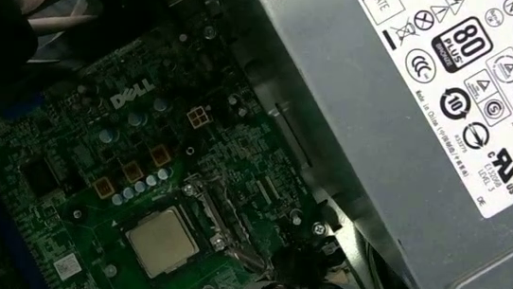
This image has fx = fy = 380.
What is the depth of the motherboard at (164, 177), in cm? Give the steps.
Physical size ≈ 16.1 cm
Endpoints: (30, 252), (271, 119)
Size in pixels = √((271 - 30)² + (252 - 119)²) = 275 px
Depth = focal length × physical size / size in pixels = 380 × 16.1 / 275 = 22.2 cm
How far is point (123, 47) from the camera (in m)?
0.223
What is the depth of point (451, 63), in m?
0.082
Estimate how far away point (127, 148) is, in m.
0.220
